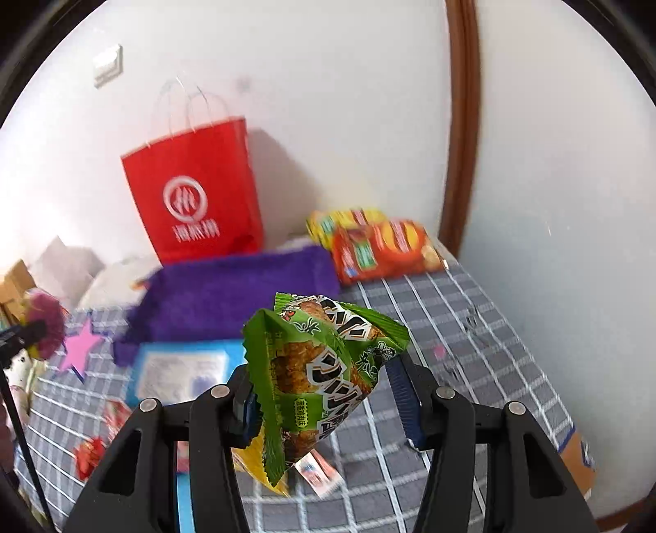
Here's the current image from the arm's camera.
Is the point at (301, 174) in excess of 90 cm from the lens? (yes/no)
No.
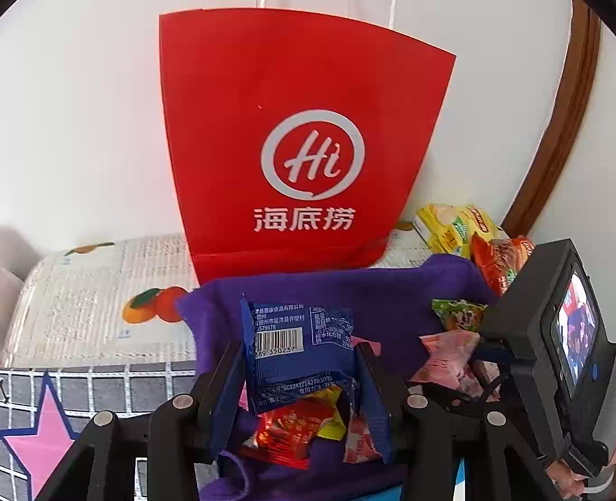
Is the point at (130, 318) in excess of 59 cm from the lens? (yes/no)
No.
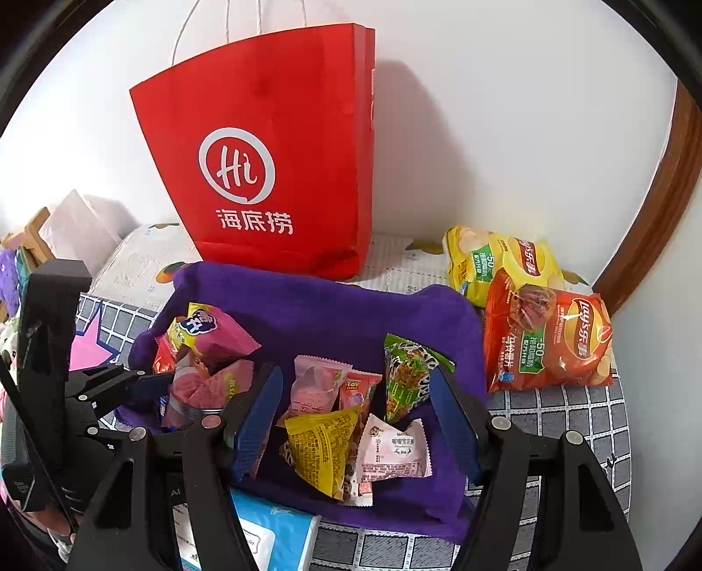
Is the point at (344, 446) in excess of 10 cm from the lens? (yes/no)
Yes.
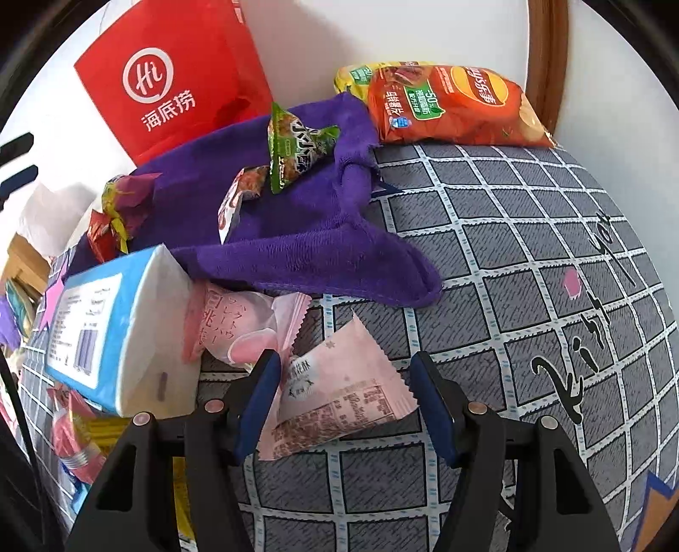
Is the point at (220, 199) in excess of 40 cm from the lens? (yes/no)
No.
